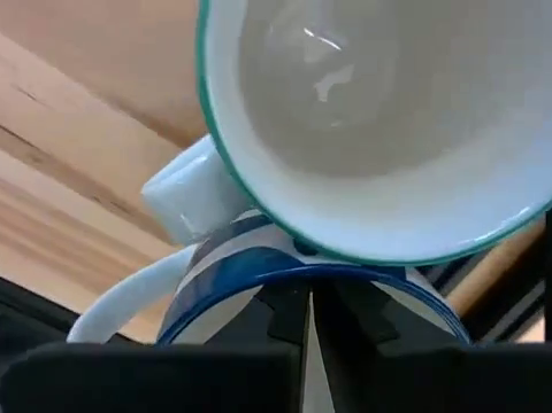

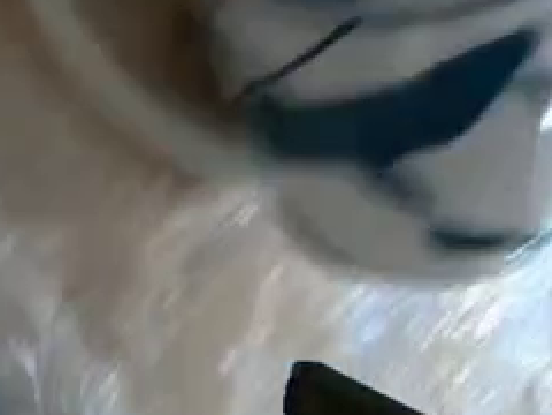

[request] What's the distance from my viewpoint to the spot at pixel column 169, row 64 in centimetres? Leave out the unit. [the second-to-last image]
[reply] 16.2
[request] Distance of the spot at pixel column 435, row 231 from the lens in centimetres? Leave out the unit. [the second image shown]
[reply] 15.2
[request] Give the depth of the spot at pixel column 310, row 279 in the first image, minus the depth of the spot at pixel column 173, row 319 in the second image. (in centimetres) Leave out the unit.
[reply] -9.1
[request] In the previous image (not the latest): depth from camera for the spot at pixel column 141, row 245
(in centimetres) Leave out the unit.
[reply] 19.1
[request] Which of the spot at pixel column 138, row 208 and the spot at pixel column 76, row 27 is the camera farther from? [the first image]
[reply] spot at pixel column 138, row 208
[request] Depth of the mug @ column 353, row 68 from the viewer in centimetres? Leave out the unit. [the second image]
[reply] 13.1
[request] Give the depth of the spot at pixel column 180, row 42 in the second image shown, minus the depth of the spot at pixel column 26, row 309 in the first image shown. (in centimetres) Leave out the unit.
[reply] -4.1
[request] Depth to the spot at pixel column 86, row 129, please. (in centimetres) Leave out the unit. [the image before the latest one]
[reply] 16.9
